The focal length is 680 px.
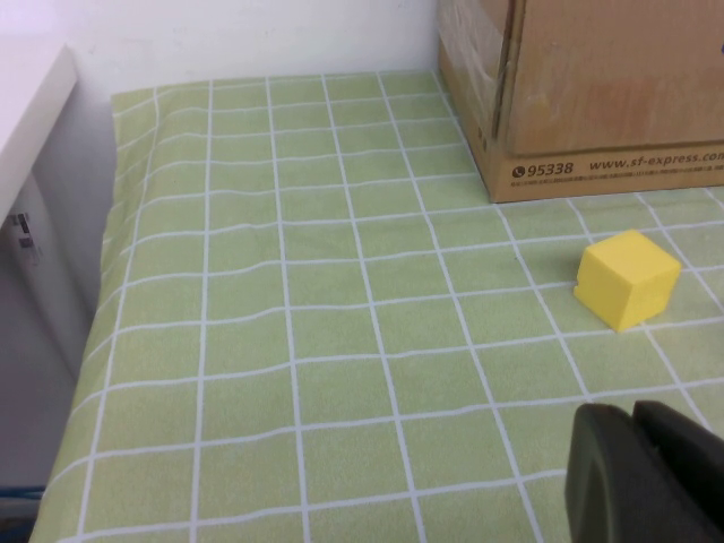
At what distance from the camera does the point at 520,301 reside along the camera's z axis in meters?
0.398

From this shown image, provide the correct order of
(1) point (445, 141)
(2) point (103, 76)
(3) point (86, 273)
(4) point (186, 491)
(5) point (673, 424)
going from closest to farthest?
(5) point (673, 424) → (4) point (186, 491) → (1) point (445, 141) → (2) point (103, 76) → (3) point (86, 273)

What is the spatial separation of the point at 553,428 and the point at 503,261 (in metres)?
0.124

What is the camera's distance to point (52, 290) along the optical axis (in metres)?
0.703

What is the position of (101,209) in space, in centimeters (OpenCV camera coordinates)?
(-27.0, -7.5, 72.3)

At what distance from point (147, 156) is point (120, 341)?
0.214 metres

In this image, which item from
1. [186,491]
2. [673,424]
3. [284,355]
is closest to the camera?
[673,424]

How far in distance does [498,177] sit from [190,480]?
0.888 feet

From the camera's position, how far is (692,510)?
0.079 m

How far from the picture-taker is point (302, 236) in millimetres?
447

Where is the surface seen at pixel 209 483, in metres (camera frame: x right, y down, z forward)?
(-0.068, 0.093, 0.314)

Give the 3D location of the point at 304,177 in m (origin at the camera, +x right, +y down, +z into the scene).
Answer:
(-0.039, -0.076, 0.500)

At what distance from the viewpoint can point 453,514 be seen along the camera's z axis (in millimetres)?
300

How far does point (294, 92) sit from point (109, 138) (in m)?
0.199

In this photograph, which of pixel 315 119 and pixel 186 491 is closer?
pixel 186 491

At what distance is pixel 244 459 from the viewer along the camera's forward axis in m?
0.323

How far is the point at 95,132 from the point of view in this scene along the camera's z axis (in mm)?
663

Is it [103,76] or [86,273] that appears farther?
[86,273]

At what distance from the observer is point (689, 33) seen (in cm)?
38.6

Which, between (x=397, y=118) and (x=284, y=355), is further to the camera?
(x=397, y=118)

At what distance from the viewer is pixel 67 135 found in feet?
2.177

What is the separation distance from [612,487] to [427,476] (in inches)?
9.37

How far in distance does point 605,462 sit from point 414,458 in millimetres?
238
